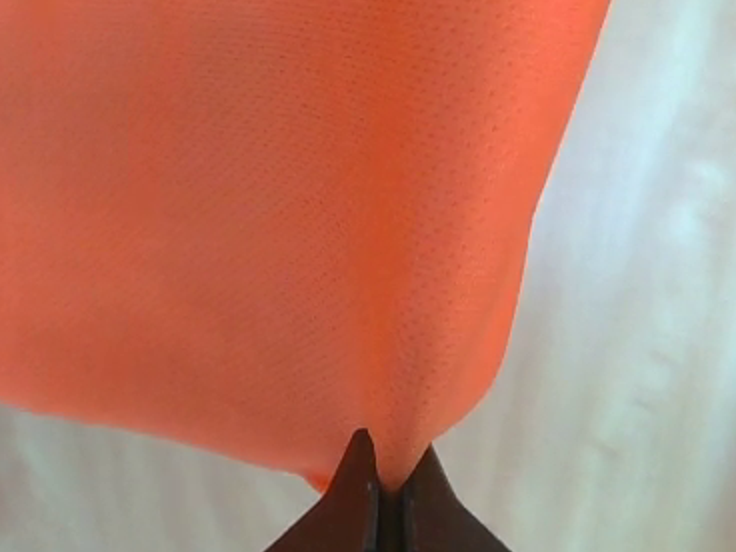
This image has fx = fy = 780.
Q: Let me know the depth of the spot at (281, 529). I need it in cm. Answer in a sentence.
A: The image puts the spot at (281, 529) at a depth of 22.8 cm.
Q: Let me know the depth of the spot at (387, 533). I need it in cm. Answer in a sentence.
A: The image puts the spot at (387, 533) at a depth of 10.1 cm.
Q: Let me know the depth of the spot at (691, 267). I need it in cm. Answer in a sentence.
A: The image puts the spot at (691, 267) at a depth of 20.2 cm.
